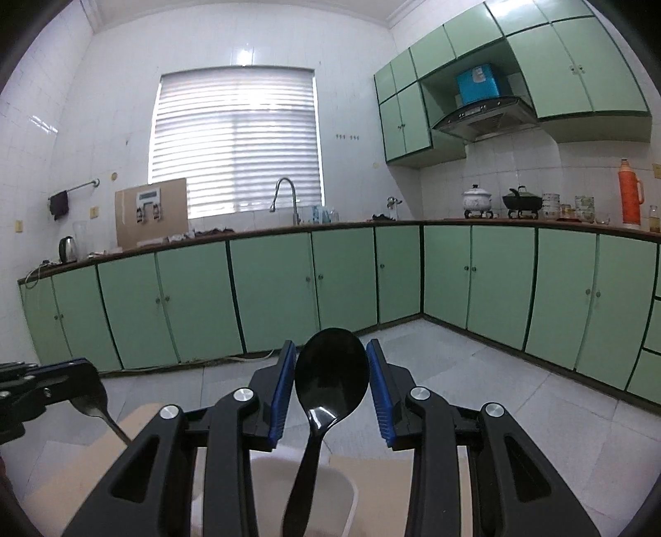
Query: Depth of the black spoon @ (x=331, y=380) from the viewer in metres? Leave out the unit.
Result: 0.11
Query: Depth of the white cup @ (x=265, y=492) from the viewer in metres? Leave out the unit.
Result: 0.11
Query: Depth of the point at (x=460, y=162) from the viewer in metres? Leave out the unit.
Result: 1.88
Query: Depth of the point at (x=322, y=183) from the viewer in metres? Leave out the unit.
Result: 2.02
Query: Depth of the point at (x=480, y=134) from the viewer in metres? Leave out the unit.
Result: 1.50
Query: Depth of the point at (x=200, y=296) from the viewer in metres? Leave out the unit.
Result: 1.29
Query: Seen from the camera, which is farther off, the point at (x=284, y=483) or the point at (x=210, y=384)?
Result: point at (x=210, y=384)
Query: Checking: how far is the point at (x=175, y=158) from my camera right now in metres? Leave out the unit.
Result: 1.53
